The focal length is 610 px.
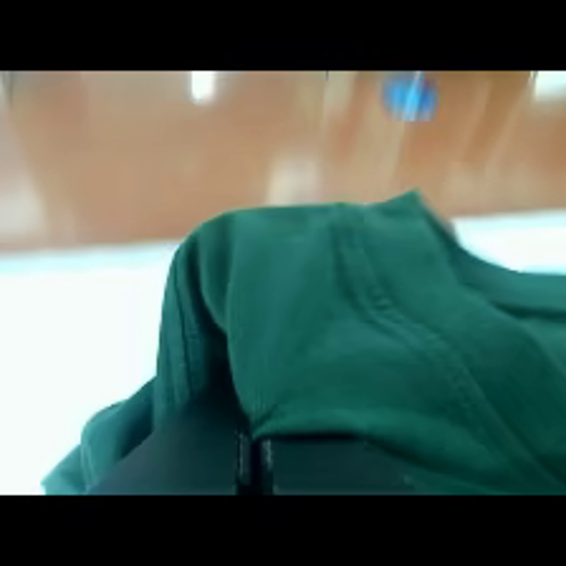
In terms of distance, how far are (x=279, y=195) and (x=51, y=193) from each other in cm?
33.8

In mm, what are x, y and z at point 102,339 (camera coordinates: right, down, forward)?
(-194, 57, 729)

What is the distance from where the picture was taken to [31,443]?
25.31 inches

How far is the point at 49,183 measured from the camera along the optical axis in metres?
0.905

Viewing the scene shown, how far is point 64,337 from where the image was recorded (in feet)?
2.380

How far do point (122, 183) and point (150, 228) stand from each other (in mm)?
106

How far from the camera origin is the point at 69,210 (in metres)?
0.874

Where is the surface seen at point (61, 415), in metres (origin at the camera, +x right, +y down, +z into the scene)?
(-0.221, 0.135, 0.666)

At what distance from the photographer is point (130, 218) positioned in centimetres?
87.6

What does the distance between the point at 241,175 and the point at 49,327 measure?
1.282 ft

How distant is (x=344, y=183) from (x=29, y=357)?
21.49 inches

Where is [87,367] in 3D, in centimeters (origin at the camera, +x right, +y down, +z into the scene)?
(-20.5, 8.7, 70.5)

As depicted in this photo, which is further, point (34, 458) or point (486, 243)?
point (486, 243)

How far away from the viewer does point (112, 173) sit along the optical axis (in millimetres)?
932

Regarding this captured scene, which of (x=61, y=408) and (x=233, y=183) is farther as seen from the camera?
(x=233, y=183)

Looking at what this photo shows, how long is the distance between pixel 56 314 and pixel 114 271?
95 mm

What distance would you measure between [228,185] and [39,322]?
0.360 m

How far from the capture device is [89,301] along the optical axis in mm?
761

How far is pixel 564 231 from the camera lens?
95.5 centimetres

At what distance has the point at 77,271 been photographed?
2.585ft
